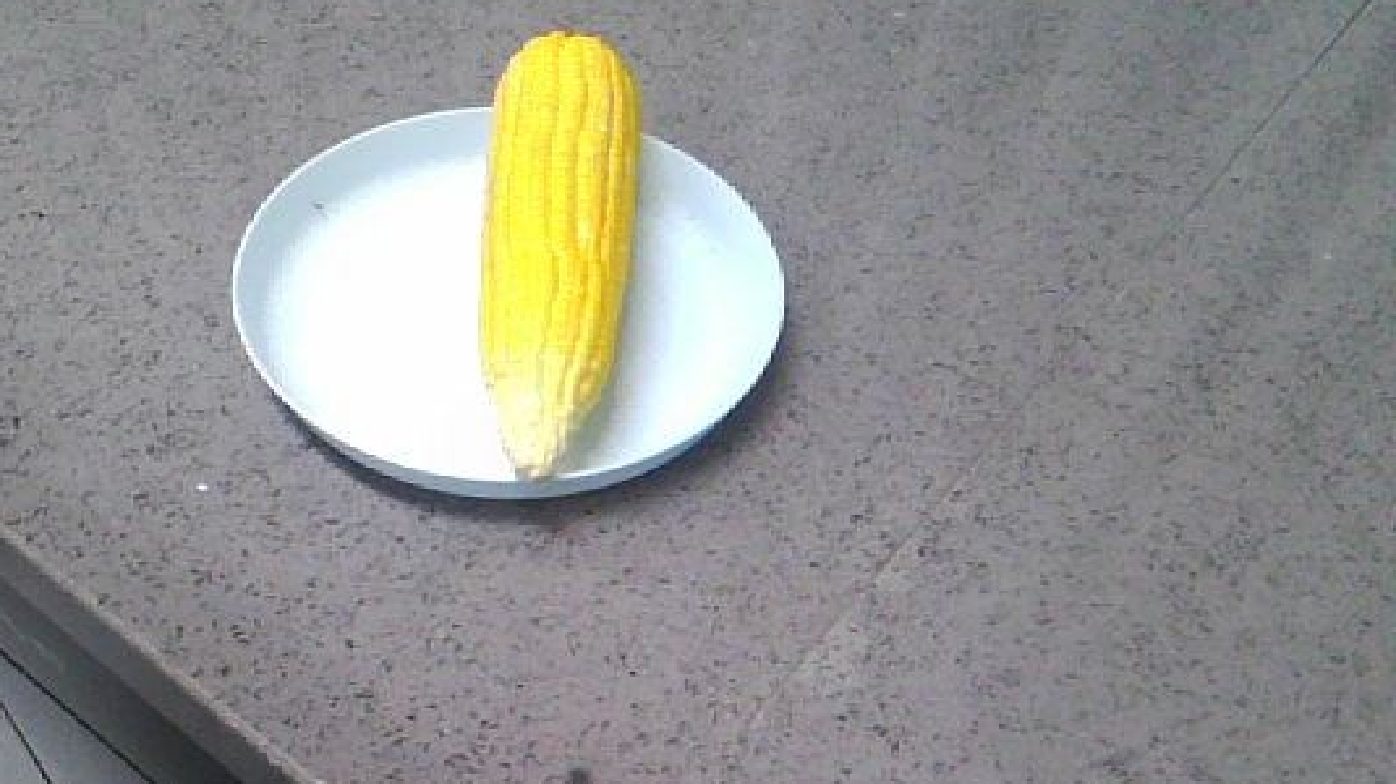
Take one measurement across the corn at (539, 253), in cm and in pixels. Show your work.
Real size ~ 4.6 cm
Opposite edges: (481, 248), (627, 262)
Size in pixels = sqrt((627 - 481)**2 + (262 - 248)**2) = 147 px
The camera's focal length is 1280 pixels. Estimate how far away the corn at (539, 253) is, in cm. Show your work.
Depth = focal length * real size / size in pixels = 1280 * 4.6 / 147 = 40.1 cm
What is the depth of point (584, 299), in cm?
38.7
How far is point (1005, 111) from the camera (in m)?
0.532
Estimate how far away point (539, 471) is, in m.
0.367
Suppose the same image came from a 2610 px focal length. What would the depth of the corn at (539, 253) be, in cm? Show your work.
Depth = focal length * real size / size in pixels = 2610 * 4.6 / 147 = 81.7 cm
